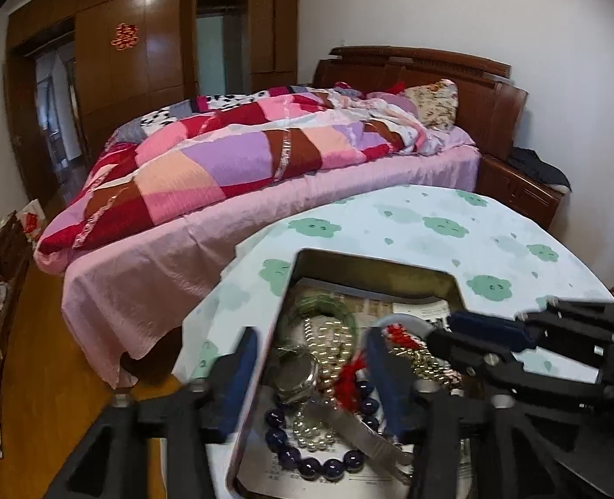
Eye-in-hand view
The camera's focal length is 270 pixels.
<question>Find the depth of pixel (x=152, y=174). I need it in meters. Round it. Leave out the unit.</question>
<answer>0.65</answer>
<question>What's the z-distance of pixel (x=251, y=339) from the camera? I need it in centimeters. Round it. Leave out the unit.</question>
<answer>11</answer>
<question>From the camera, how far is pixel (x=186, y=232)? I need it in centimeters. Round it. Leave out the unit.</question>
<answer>65</answer>
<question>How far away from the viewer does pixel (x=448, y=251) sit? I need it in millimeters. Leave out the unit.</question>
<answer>315</answer>
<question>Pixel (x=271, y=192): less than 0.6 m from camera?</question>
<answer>no</answer>
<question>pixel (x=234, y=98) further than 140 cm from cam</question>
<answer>yes</answer>
